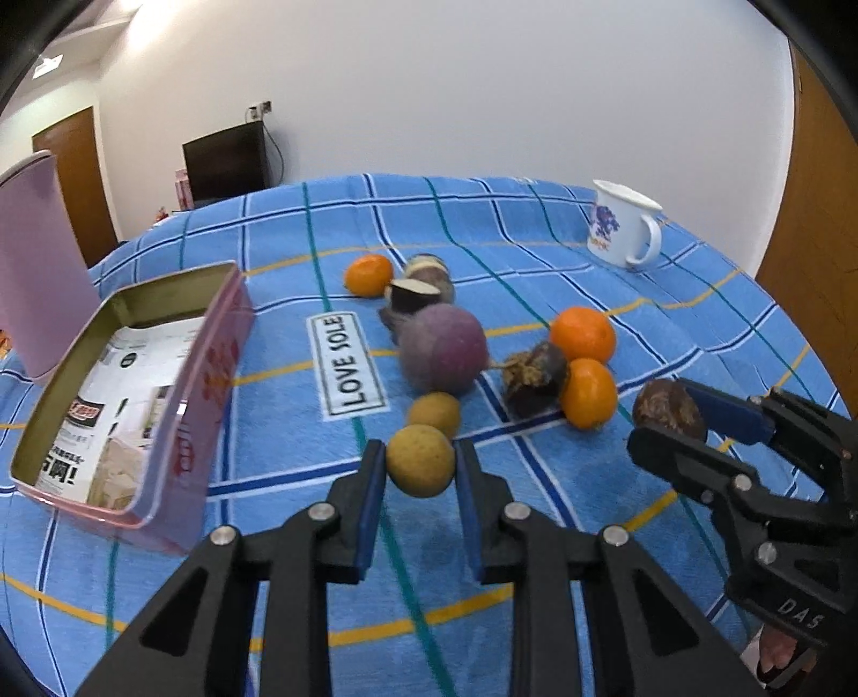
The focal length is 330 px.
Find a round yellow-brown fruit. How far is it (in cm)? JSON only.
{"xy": [421, 458], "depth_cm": 10.7}
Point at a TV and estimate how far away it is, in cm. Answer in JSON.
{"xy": [228, 163], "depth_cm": 133.3}
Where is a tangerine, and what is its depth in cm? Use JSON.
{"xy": [582, 332], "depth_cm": 19.1}
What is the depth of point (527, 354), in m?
0.167
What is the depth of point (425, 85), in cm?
96.3
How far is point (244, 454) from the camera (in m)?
0.153
